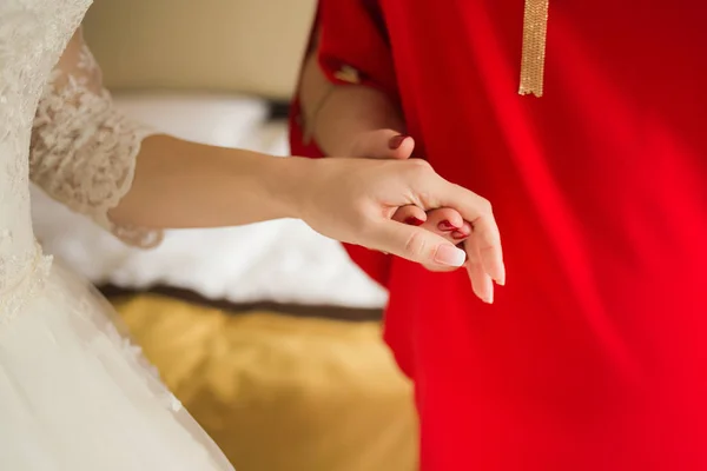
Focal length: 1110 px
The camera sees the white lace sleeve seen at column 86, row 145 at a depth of ninety centimetres.
